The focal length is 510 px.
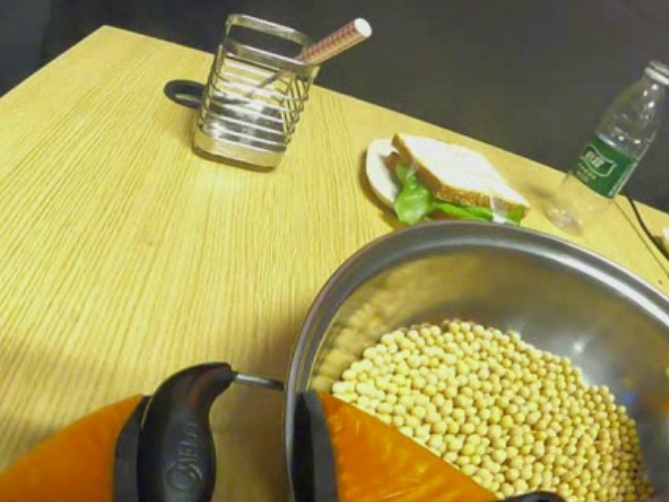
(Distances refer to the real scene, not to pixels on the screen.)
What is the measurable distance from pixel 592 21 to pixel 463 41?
211 mm

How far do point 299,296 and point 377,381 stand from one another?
0.075 metres

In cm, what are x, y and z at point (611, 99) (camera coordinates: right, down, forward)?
(45.1, -23.8, 67.7)

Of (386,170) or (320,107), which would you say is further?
(320,107)

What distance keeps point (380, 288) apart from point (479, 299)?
88mm

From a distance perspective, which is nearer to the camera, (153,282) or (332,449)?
(332,449)

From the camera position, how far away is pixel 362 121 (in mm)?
536

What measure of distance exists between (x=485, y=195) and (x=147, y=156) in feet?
0.877

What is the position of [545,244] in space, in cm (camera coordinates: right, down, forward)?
(13.1, 0.0, 29.3)

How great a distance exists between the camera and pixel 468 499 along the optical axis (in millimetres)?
100

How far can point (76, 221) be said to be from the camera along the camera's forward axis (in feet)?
0.810

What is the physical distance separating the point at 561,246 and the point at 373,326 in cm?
13.5

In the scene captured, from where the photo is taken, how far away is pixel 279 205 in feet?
1.134

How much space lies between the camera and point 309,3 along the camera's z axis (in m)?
0.585

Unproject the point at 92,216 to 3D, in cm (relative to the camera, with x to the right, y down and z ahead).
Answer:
(-13.4, -1.9, 25.5)

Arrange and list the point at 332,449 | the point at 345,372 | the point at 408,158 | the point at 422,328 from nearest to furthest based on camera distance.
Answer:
1. the point at 332,449
2. the point at 345,372
3. the point at 422,328
4. the point at 408,158

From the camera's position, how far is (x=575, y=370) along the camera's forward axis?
0.982 ft

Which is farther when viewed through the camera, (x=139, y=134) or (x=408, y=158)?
(x=408, y=158)

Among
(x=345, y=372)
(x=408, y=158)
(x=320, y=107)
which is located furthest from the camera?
(x=320, y=107)

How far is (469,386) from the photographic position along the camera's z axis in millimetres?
265

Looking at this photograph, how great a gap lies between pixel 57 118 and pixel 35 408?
0.240 meters

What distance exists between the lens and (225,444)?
195mm

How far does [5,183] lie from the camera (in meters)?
0.239
